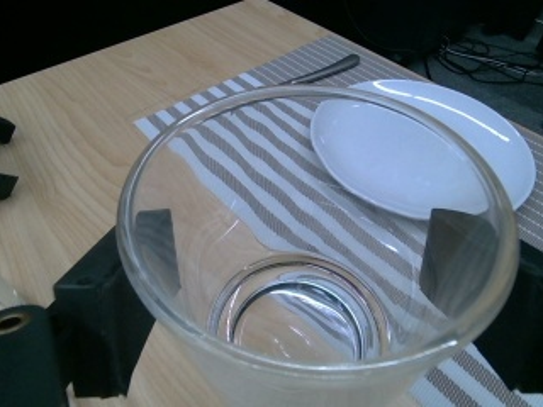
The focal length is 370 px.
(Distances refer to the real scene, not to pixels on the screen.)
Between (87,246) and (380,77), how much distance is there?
1.205 feet

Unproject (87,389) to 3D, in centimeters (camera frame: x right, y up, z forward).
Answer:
(-3.4, -3.5, 6.8)

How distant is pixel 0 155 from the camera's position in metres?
0.351

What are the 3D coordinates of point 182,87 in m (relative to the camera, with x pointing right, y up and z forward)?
(-0.103, 0.135, 0.425)

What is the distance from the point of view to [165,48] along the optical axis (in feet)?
1.584

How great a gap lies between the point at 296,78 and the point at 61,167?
0.269 metres

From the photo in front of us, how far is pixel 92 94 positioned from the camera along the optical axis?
416mm

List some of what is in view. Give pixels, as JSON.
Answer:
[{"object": "mat", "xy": [282, 170]}, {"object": "plate", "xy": [418, 144]}, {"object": "glass", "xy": [316, 255]}]

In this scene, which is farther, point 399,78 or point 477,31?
point 477,31

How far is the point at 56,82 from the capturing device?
431 millimetres

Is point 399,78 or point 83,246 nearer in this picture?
point 83,246

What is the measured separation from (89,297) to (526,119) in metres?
1.721

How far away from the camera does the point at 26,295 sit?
0.854ft

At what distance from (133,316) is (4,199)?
1.018 ft

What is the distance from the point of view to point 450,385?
0.227 m

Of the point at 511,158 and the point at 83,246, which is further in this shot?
the point at 511,158

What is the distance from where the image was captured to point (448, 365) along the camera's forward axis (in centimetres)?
23.4

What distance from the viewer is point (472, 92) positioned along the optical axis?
59.67 inches
